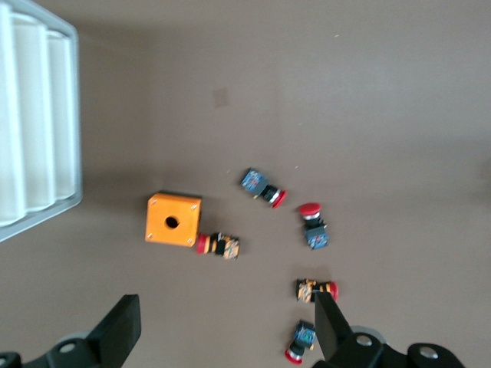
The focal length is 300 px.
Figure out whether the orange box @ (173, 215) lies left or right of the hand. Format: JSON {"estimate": "left"}
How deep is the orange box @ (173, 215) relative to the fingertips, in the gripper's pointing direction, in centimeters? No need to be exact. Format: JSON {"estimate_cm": 30}
